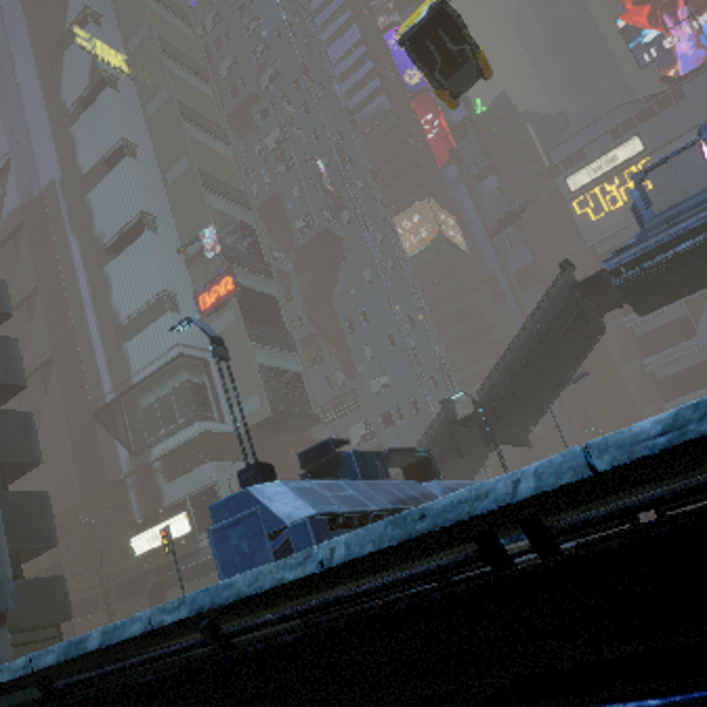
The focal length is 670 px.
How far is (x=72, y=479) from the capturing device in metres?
44.3

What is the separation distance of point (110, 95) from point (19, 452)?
34.0 meters

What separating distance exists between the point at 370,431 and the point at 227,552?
46.2 m

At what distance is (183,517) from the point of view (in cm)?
3727

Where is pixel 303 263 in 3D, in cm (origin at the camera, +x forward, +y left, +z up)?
(6254, 498, 784)

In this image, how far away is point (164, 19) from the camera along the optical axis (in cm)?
5405

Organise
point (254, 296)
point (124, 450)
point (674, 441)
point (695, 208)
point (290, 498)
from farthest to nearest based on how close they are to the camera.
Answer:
1. point (254, 296)
2. point (124, 450)
3. point (695, 208)
4. point (290, 498)
5. point (674, 441)

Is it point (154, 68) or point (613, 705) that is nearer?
point (613, 705)

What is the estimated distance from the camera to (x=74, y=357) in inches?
1806

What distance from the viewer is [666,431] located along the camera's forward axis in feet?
8.05

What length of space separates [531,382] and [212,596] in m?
27.3

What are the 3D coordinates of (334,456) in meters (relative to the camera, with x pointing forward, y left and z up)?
(16.88, 0.55, -2.66)

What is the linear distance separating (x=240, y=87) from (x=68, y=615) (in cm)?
5858

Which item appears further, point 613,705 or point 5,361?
point 5,361

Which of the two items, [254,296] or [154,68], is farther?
[154,68]

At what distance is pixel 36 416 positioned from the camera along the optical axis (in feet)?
159

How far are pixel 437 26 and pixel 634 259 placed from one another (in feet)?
38.5

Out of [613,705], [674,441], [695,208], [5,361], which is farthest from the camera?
[695,208]

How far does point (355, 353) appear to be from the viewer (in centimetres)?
5817

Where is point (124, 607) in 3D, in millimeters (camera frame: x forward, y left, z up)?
(39948, 14780, -16361)

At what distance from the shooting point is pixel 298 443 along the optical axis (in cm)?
4715

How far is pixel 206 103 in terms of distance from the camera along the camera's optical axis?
175 feet

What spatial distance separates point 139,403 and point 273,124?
31.6 metres
